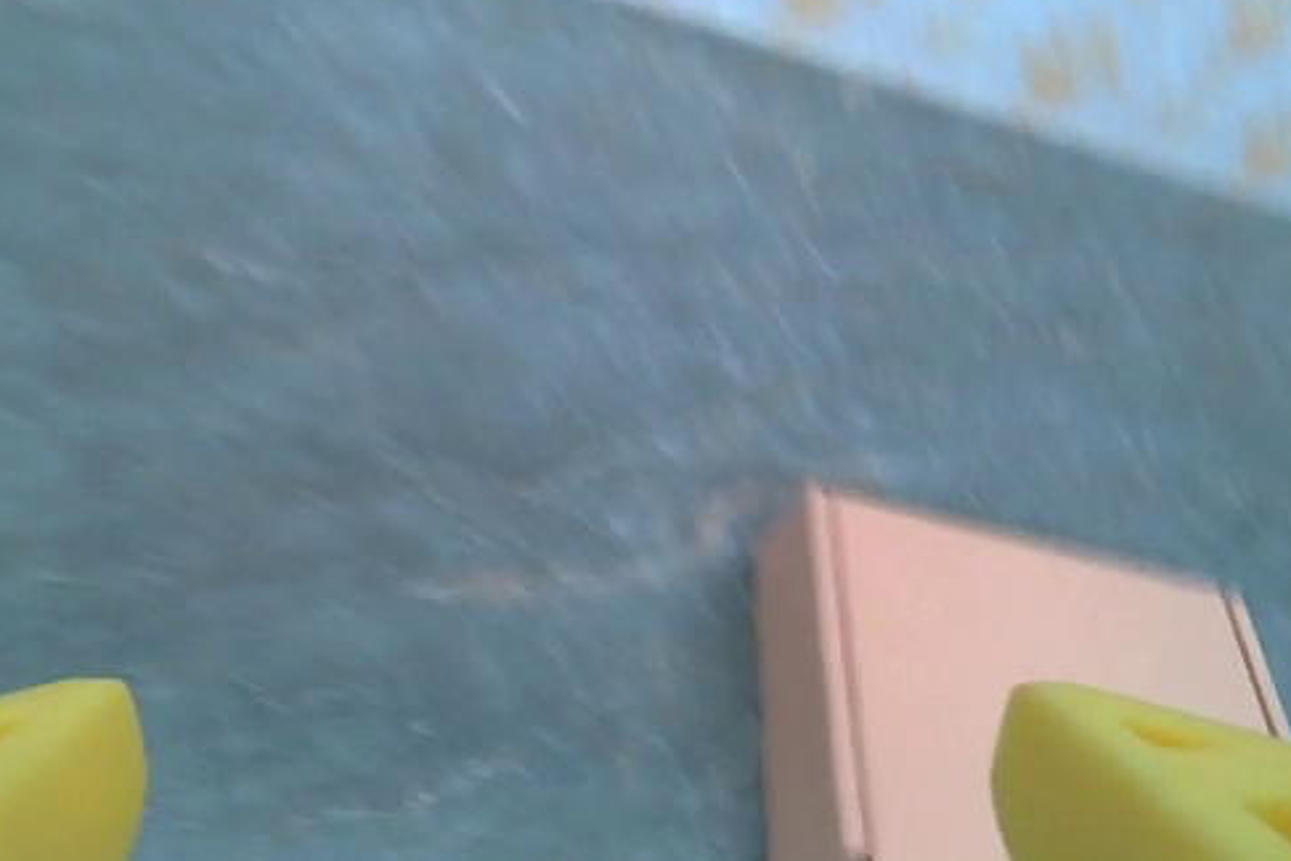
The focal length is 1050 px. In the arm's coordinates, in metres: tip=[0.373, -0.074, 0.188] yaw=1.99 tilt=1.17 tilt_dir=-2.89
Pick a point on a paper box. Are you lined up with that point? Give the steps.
Paper box: at (963, 690)
Going straight down, the gripper lands: below the image
Gap right in the image ≈ 0.162 m
Gap up in the image ≈ 0.073 m
Image right, in the arm's axes = (cos(yaw), sin(yaw)) = (cos(1.99), sin(1.99)) = (-0.407, 0.913)
Image up, in the arm's axes = (-sin(yaw), cos(yaw)) = (-0.913, -0.407)
Move = gap right * image right + gap up * image up = 0.162 * (-0.407, 0.913) + 0.073 * (-0.913, -0.407) = (-0.133, 0.118) m
Target = tip + move = (0.373, -0.074) + (-0.133, 0.118) = (0.240, 0.044) m
Length of the move = sqrt((-0.133)^2 + 0.118^2) = 0.178 m
Lined up (within 0.02 m)? 0.178 >= 0.02, so no
